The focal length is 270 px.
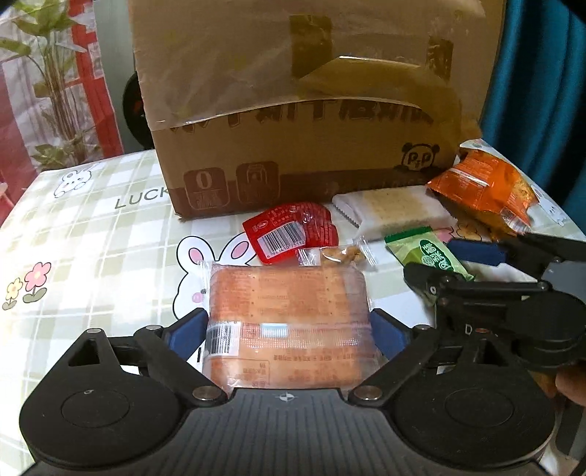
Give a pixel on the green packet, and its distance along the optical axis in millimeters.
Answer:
(435,258), 198 millimeters

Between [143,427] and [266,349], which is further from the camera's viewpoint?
[266,349]

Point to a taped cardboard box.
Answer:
(300, 109)

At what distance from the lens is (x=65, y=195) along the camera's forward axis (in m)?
0.294

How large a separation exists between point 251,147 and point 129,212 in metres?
0.157

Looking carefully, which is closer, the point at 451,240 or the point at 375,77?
the point at 375,77

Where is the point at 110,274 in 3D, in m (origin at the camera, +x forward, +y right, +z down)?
(0.205, -0.156, 0.024)

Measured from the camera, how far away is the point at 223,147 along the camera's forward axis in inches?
7.95

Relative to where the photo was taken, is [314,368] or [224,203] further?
[224,203]

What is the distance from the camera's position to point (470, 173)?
0.223 m

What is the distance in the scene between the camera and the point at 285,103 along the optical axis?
182 mm

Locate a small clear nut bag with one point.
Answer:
(344, 256)

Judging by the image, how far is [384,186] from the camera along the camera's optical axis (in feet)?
0.852

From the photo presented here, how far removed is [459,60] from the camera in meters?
0.163

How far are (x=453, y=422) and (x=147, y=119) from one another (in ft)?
0.772

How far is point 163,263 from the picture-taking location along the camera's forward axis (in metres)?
0.215

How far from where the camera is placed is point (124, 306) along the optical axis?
0.185 metres

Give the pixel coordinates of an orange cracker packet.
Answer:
(289,311)

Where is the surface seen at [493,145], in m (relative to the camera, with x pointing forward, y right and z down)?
(0.488, 0.487, -0.244)

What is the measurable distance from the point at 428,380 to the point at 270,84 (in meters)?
0.193

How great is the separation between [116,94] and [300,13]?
1.446 meters

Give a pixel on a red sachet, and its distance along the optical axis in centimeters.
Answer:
[289, 227], 22.2 centimeters
